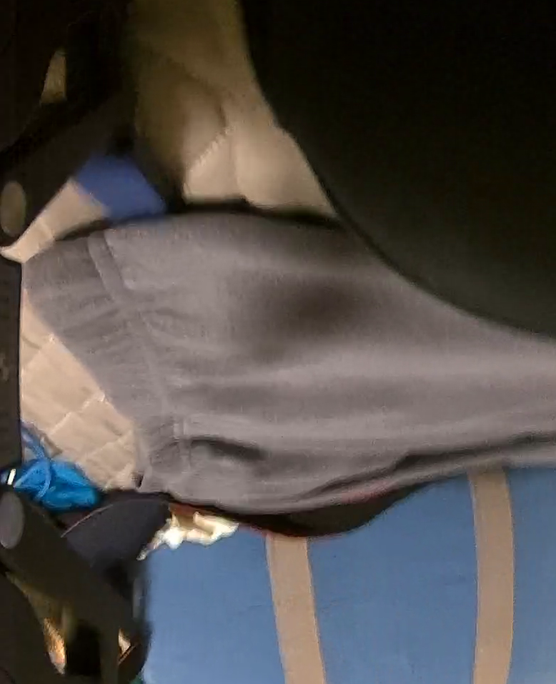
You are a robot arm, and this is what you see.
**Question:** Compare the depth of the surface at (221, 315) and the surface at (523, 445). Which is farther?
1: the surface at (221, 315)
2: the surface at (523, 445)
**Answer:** 2

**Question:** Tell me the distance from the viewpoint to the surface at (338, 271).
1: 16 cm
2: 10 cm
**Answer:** 1

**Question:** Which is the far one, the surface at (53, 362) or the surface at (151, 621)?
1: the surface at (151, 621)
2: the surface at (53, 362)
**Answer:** 1

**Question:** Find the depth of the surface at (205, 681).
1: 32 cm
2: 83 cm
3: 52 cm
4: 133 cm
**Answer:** 3

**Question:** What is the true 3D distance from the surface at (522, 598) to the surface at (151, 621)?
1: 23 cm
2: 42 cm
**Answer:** 2

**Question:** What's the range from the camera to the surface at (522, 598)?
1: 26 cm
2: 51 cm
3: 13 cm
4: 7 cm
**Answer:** 2

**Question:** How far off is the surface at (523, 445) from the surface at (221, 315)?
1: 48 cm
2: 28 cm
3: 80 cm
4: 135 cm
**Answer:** 2

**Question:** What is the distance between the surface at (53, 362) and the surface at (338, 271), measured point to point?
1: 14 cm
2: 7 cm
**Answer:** 1

